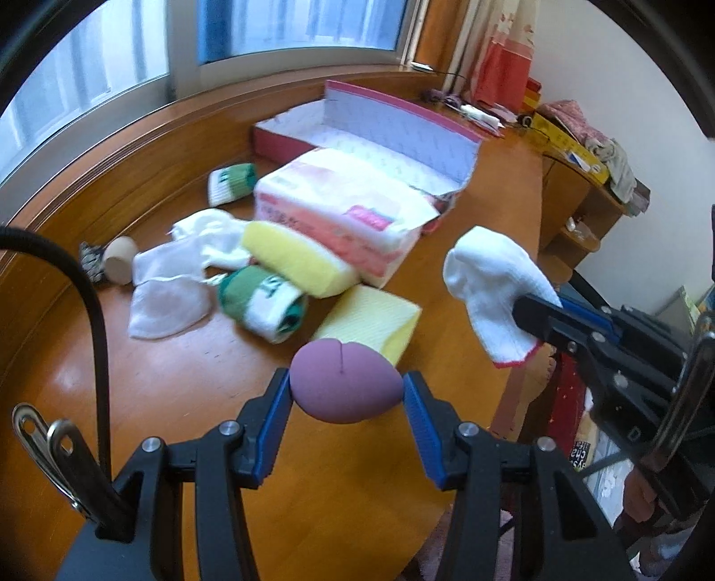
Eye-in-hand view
Prompt: When you look at this photo, can you tell me which of the two, the purple egg-shaped sponge at <344, 380> or the point at <531, 388>, is positioned farther away from the camera that took it?
Response: The point at <531, 388>

Prompt: In this picture, how far from the camera is the cardboard tube at <119, 259>?
Response: 17.8 cm

Prompt: Which of the tissue pack at <340, 210> and the point at <268, 135> is at the greater distance from the camera?
Response: The point at <268, 135>

Prompt: Find the real distance, not the image one, between the point at <531, 388> and the cardboard tube at <119, 259>.
Response: 149.8 cm

Prompt: Quick check: how far is the purple egg-shaped sponge at <344, 380> from the tissue pack at <340, 210>?
Response: 12.9 cm

Prompt: Check whether the distance from the camera to the point at <487, 136> is below 120 cm. Reply YES or NO.
Response: YES

